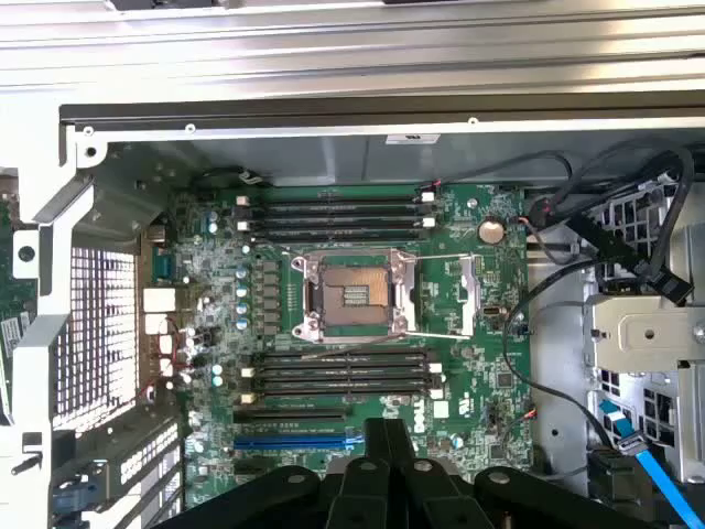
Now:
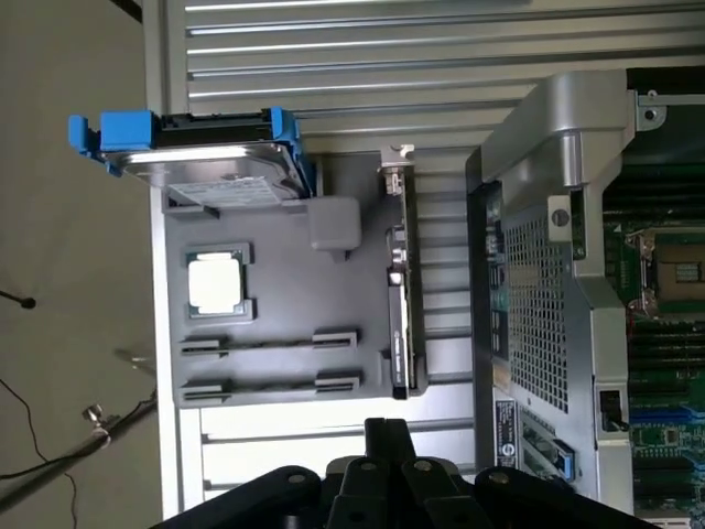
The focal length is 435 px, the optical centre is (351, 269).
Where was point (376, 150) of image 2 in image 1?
hidden
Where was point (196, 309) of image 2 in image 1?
out of view
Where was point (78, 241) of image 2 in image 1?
out of view
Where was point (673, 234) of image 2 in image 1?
[342, 256]
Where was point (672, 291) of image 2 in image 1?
[337, 315]
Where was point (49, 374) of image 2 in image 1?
out of view
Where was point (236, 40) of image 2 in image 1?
out of view
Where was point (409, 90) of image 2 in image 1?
hidden
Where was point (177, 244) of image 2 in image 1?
out of view
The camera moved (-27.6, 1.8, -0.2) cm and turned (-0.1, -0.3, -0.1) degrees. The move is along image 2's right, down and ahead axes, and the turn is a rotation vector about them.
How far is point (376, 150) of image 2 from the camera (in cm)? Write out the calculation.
Match in image 1: hidden, so can't triangulate
Depth ~ 38.4 cm
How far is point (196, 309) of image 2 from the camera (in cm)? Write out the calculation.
Match in image 1: out of view, so can't triangulate
Depth ~ 36.1 cm
